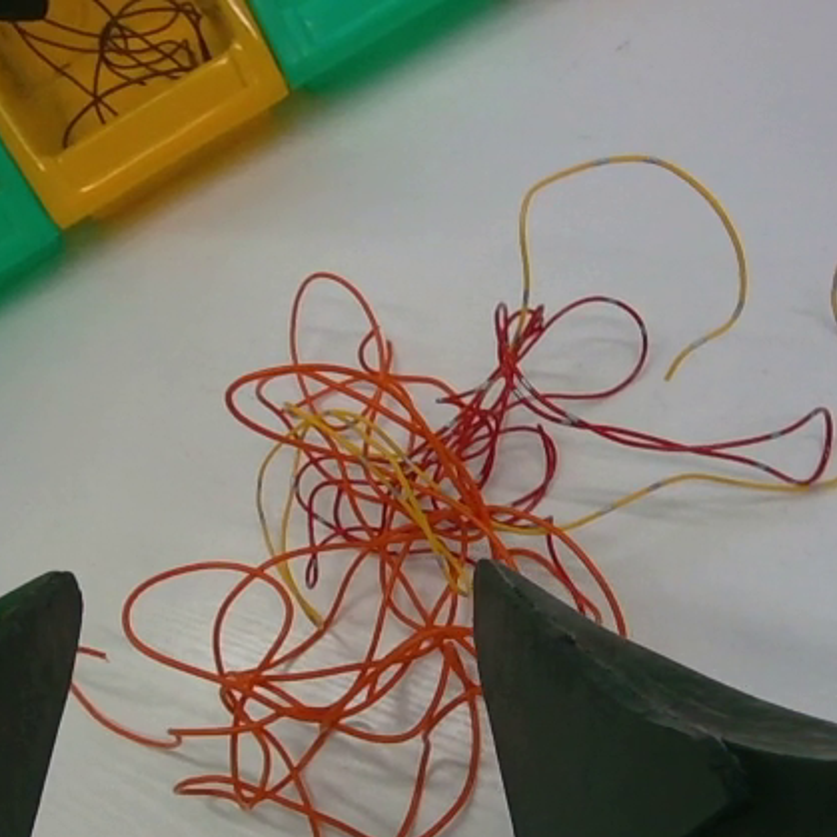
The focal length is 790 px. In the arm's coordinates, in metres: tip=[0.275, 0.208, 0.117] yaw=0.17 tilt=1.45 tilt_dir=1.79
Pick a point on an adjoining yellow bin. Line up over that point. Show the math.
Adjoining yellow bin: at (104, 94)
Spot straight below the gripper: (413, 721)
Error right in the image ≈ -0.139 m
Error up in the image ≈ 0.353 m
Image right, in the arm's axes = (cos(yaw), sin(yaw)) = (cos(0.17), sin(0.17)) = (0.986, 0.169)
Image up, in the arm's axes = (-sin(yaw), cos(yaw)) = (-0.169, 0.986)
Move = error right × image right + error up × image up = -0.139 × (0.986, 0.169) + 0.353 × (-0.169, 0.986) = (-0.197, 0.325) m
Goal = tip + move = (0.275, 0.208) + (-0.197, 0.325) = (0.078, 0.533) m
Distance to move = √((-0.197)² + 0.325²) = 0.380 m
Lined up to begin with (within 0.02 m)? 0.380 ≥ 0.02, so no
